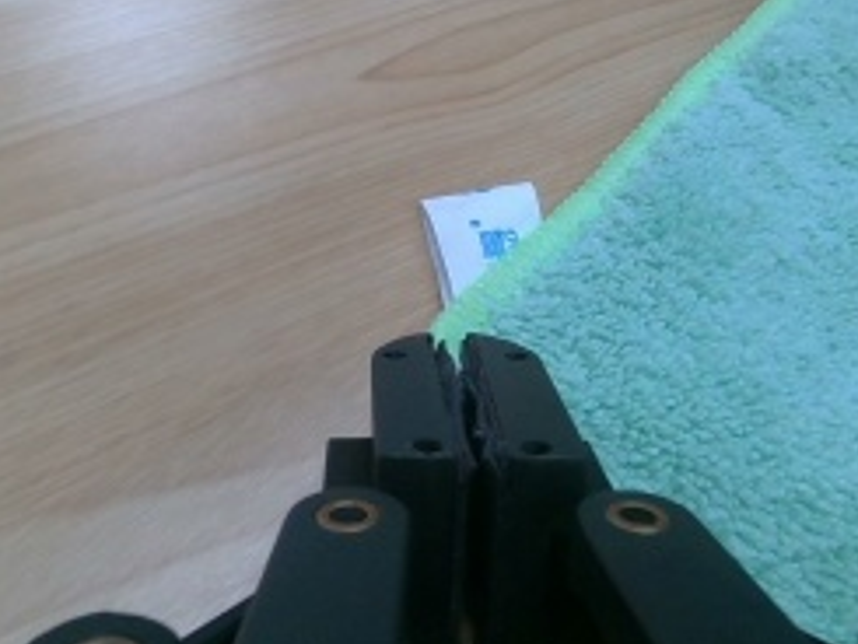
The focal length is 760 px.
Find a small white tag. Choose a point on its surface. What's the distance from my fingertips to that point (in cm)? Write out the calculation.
Where the fingertips would meet: pixel (468, 456), depth ≈ 11.2 cm
Small white tag: pixel (478, 222), depth ≈ 13.3 cm
Ahead = object depth − fingertip depth = 13.3 − 11.2 = 2.1 cm
Right of the fingertips ≈ 0.4 cm
Down from the fingertips ≈ -4.0 cm
Straight-line distance = √(ahead² + right² + down²) = √(2.1² + 0.4² + (-4.0)²) = 4.5 cm
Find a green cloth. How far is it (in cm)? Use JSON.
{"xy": [824, 295], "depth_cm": 12.3}
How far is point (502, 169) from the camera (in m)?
0.141
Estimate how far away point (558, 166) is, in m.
0.143
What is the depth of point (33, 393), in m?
0.109
